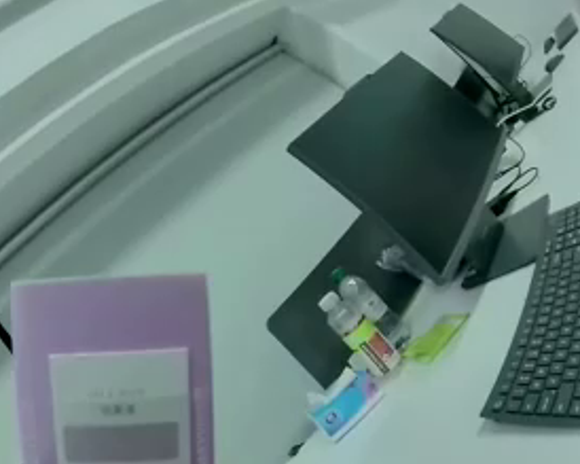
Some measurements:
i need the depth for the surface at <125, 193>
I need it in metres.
0.996 m
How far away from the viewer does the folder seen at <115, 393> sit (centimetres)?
5.7 cm
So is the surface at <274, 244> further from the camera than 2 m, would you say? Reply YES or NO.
NO
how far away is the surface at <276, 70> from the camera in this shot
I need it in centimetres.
152.2 cm
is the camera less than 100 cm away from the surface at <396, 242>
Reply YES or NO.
YES
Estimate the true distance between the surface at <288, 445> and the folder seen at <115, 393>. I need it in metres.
0.963 m
